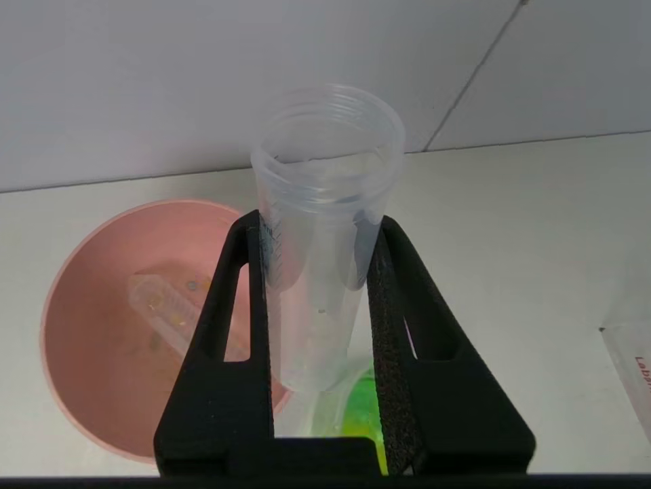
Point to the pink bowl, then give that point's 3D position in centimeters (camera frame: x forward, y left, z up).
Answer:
(85, 325), at (25.5, 14.8, -5.0)

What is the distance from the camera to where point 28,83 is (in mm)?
229

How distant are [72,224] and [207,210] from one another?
134mm

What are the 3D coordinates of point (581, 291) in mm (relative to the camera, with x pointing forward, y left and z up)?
(384, -209, -38)

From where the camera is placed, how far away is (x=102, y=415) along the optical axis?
23.1 cm

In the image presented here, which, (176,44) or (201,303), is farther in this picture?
(201,303)

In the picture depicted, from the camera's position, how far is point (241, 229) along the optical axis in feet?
0.390

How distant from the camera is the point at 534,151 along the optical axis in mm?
433

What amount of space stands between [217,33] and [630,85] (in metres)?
0.340

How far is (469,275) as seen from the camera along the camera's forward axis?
371 mm

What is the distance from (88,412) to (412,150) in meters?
0.324

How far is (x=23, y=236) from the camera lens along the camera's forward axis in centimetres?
31.2

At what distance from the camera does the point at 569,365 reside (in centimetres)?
35.7

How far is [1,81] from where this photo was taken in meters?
0.223

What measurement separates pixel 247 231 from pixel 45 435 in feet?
0.865

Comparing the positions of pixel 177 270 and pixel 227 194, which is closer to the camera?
pixel 177 270

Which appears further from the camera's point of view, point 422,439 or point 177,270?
point 177,270

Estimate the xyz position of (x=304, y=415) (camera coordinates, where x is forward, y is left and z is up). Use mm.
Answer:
(303, 15, -118)
